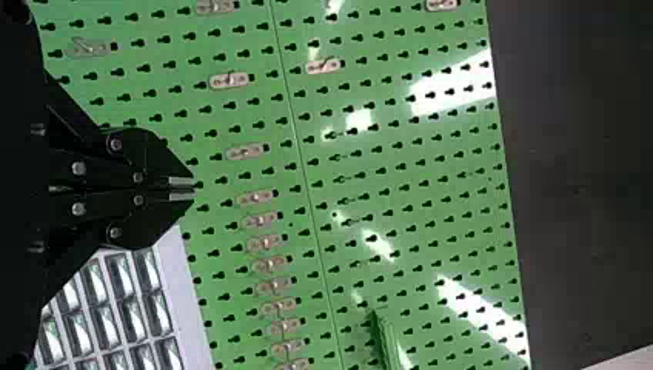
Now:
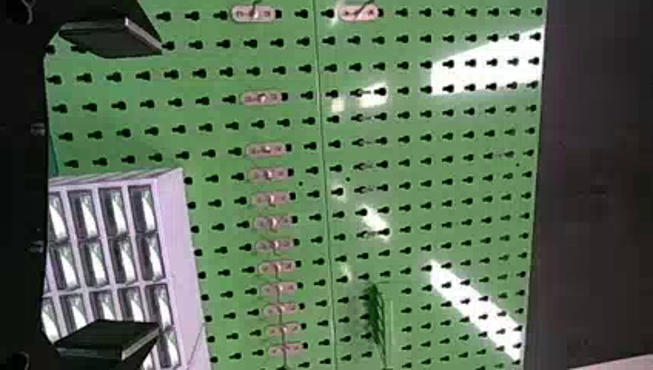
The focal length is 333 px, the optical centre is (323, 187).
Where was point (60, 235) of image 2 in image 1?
[73, 304]
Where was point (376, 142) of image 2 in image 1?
[355, 177]
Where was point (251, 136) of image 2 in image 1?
[240, 187]
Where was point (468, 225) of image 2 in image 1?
[454, 242]
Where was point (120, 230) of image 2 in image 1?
[128, 292]
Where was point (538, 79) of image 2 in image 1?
[494, 100]
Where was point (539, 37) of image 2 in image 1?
[488, 64]
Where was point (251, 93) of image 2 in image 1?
[235, 148]
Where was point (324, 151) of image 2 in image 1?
[308, 192]
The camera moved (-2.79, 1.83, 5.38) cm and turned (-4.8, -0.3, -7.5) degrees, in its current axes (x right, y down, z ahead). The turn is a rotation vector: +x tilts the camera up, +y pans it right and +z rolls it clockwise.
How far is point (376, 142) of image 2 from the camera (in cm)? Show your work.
Match in image 1: (355, 177)
Lens distortion: small
With the camera's turn undone = (355, 177) rotated by (4.8, 0.3, 7.5) degrees = (360, 153)
Shift in x = 360 - 376 = -16 px
Pixels from centre = 360 - 323 = 37 px
Depth = (focal length × move right - pixels from centre × move ahead) / shift = (333 × (-2.79) - 37 × 5.38) / (-16) = (-929.07 - 199.06) / (-16) = -1128.13 / (-16) = 70.5 cm
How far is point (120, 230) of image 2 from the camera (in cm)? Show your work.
Match in image 1: (128, 292)
Lens distortion: small
With the camera's turn undone = (128, 292) rotated by (4.8, 0.3, 7.5) degrees = (124, 236)
Shift in y = 236 - 230 = 6 px, too small to triangulate
Depth ≈ 49.0 cm
